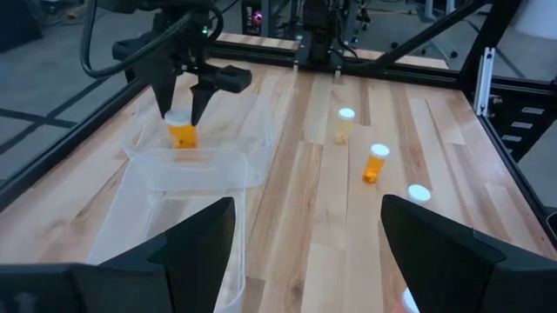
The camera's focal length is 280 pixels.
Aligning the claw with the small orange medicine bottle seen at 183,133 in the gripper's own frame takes 16.0 cm left and 5.3 cm down.
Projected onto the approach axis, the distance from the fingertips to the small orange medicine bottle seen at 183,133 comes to 31.6 cm.
